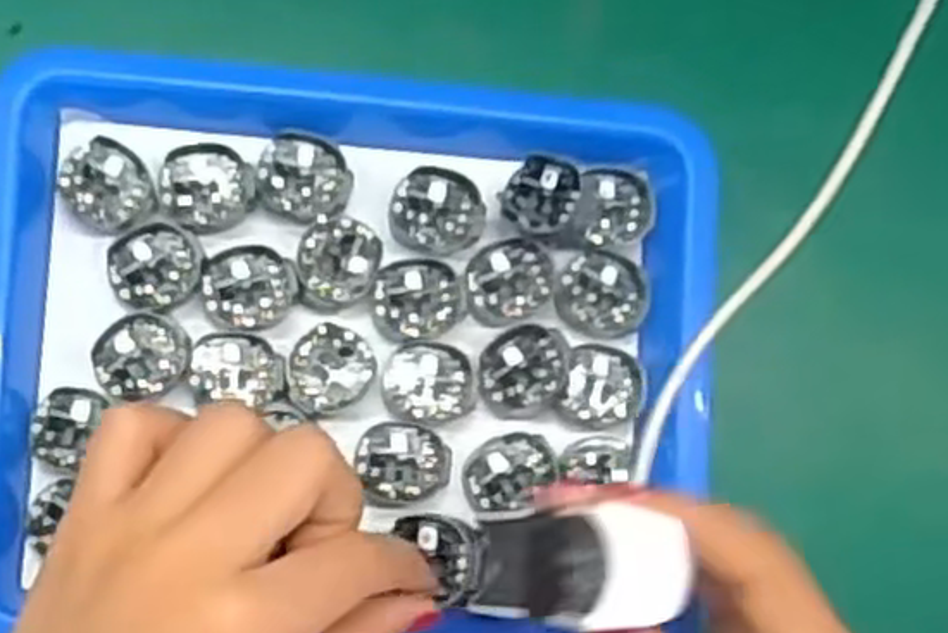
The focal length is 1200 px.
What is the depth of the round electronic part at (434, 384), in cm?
36.8
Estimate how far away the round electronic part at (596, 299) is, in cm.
37.7
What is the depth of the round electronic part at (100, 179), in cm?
36.2
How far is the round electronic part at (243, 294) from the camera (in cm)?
36.3
